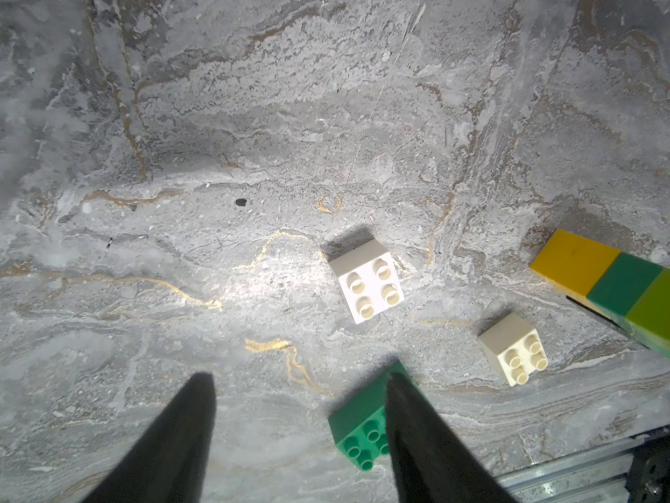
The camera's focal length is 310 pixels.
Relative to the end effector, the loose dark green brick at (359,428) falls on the right.
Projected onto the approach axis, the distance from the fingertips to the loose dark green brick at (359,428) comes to 0.061 meters.
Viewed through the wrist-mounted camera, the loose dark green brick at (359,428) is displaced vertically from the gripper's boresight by 0.119 meters down.
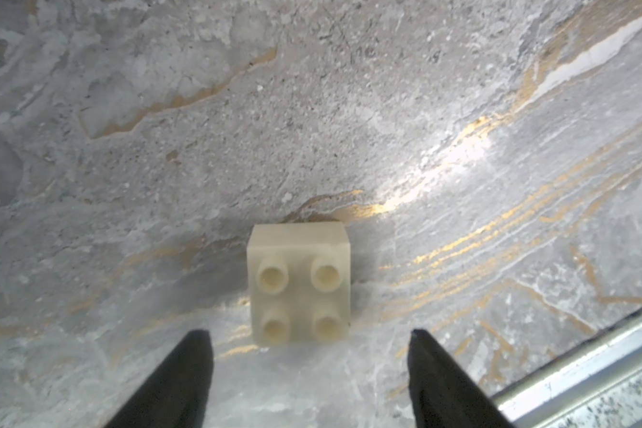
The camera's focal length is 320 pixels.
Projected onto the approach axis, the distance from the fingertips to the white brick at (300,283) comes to 0.014 meters.
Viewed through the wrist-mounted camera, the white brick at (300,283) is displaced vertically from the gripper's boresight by 0.011 meters up.
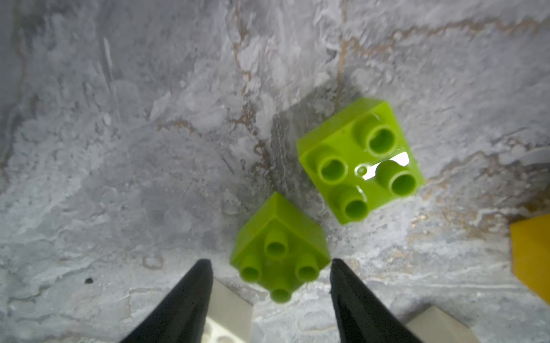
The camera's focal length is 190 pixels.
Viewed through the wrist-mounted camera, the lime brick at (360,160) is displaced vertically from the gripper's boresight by 0.060 meters up.
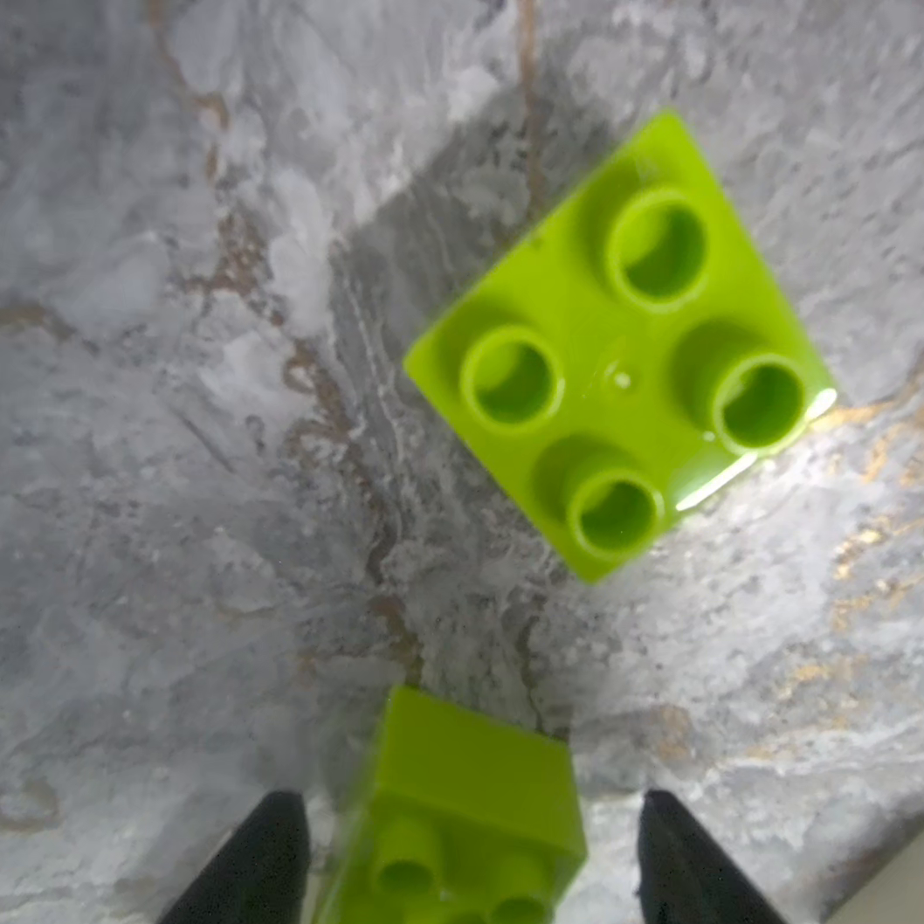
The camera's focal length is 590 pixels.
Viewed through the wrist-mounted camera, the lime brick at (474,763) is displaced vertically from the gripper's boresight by 0.019 meters up.
